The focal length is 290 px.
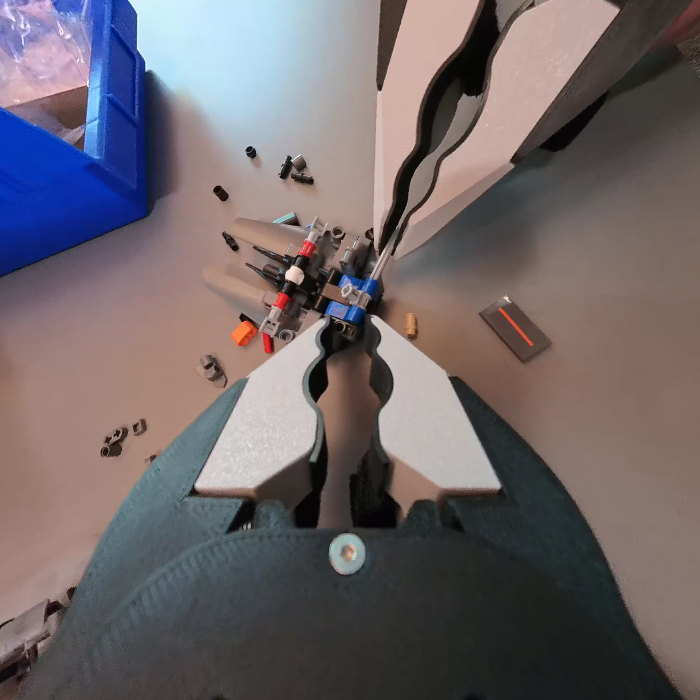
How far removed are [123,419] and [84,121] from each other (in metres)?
0.265

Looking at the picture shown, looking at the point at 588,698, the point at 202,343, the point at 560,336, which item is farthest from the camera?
the point at 202,343

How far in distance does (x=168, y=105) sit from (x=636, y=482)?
41.7cm

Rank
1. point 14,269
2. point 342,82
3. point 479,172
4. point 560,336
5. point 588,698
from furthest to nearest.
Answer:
point 14,269 > point 342,82 > point 560,336 > point 479,172 > point 588,698

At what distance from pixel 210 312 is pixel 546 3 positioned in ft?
0.664

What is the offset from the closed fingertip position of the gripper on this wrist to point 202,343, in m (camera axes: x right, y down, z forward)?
(-0.096, 0.011, 0.041)

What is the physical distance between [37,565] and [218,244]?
23.3 cm

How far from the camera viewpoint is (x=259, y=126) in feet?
0.747

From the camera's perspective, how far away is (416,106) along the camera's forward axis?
113mm

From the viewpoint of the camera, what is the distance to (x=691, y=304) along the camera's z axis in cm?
13.2

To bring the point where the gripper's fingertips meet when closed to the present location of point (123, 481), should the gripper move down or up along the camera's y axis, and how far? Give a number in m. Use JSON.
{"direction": "down", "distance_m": 0.097}

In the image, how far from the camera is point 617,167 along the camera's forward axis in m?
0.154

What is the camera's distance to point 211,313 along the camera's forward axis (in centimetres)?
19.6

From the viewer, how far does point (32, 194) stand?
191 millimetres

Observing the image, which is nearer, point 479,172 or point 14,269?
point 479,172

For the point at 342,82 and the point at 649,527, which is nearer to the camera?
the point at 649,527

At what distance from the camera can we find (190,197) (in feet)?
0.747

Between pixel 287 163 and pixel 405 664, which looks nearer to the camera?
pixel 405 664

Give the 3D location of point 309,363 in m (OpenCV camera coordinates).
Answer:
(-0.014, 0.005, 0.100)

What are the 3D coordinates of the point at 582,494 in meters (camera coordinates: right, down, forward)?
(0.099, 0.061, 0.125)

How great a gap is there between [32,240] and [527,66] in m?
0.333

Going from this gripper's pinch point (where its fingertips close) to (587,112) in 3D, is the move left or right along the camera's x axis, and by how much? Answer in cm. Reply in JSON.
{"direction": "right", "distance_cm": 9.4}

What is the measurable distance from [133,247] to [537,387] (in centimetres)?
29.1

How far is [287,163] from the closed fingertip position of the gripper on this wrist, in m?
0.133

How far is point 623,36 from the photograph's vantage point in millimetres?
84

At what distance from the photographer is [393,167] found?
4.96 inches

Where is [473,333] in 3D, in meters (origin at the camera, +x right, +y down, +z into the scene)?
(0.064, -0.008, 0.152)
